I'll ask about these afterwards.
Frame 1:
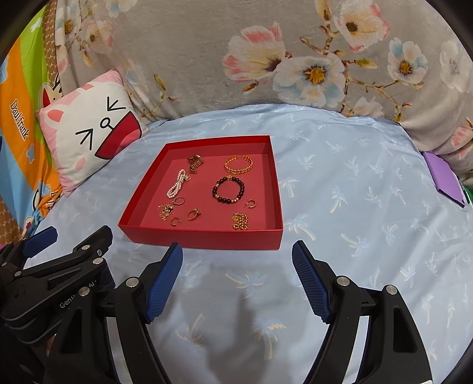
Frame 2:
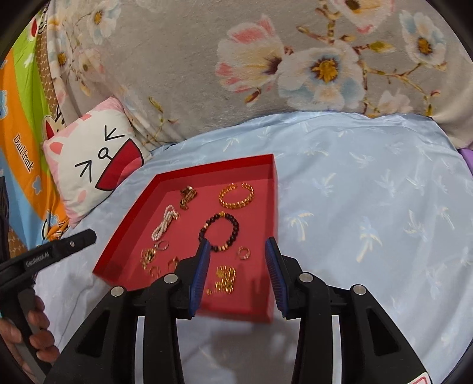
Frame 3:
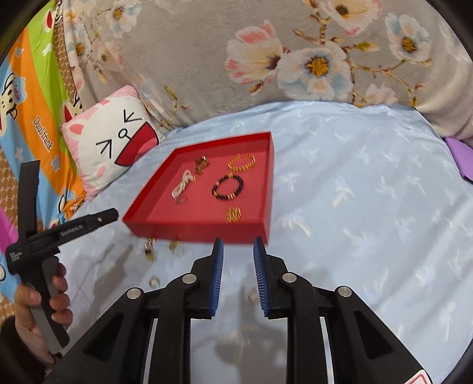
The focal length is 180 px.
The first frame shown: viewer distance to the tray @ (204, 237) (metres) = 0.23
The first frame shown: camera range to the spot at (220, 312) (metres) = 0.19
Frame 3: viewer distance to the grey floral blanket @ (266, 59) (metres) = 0.39
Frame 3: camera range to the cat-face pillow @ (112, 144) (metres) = 0.49
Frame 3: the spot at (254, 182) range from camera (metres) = 0.33
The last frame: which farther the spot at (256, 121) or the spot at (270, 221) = spot at (256, 121)
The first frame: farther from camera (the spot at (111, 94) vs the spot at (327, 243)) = spot at (111, 94)
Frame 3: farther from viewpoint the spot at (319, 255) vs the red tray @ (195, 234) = red tray @ (195, 234)
